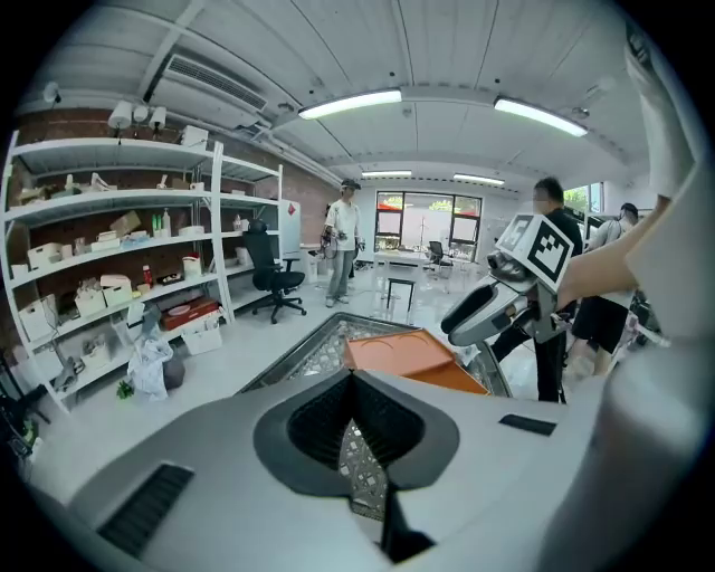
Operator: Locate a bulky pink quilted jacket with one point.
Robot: not in the image
